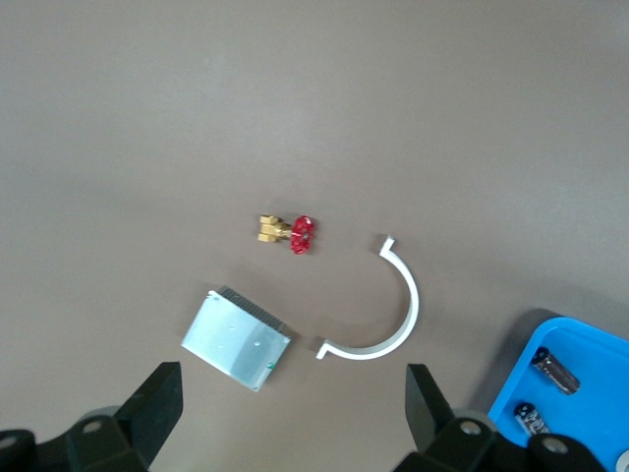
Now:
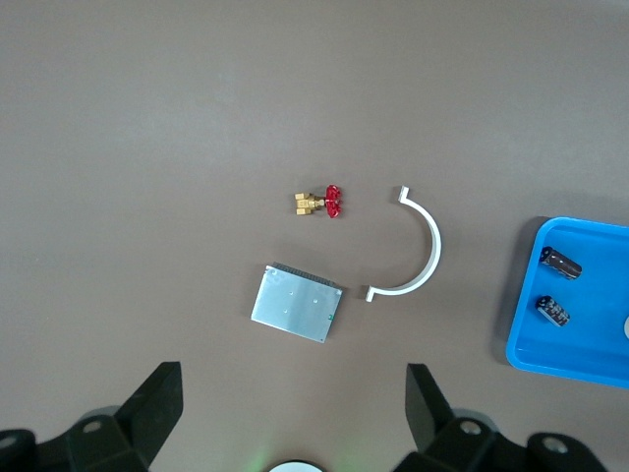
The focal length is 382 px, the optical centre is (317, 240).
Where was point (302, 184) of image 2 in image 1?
[274, 205]
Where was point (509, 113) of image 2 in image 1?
[535, 179]
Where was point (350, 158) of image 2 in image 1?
[334, 189]
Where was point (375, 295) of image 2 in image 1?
[328, 353]
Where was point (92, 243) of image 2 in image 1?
[30, 215]
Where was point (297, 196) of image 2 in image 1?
[262, 219]
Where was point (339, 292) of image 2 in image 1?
[286, 340]
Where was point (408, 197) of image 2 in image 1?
[392, 249]
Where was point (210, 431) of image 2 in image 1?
hidden
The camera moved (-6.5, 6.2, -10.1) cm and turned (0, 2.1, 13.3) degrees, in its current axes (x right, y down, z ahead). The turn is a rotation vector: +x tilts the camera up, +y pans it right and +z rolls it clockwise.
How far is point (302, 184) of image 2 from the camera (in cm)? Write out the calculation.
Same point in image 1: (274, 205)
Lens distortion: small
With the camera's turn undone = (274, 205) rotated by (0, -2.1, -13.3) degrees = (253, 217)
Disparity in x = 253 - 302 = -49 px
Pixels from centre = 253 - 317 = -64 px
Depth = (focal length * move right - pixels from centre * move ahead) / disparity = (382 * (-6.5) - (-64) * (-10.1)) / (-49) = (-2483 - 646.4) / (-49) = -3129.4 / (-49) = 63.9 cm
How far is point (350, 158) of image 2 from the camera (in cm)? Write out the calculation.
Same point in image 1: (334, 189)
Lens distortion: small
With the camera's turn undone = (334, 189) rotated by (0, -2.1, -13.3) degrees = (308, 188)
Disparity in x = 308 - 350 = -42 px
Pixels from centre = 308 - 317 = -9 px
Depth = (focal length * move right - pixels from centre * move ahead) / disparity = (382 * (-6.5) - (-9) * (-10.1)) / (-42) = (-2483 - 90.9) / (-42) = -2573.9 / (-42) = 61.3 cm
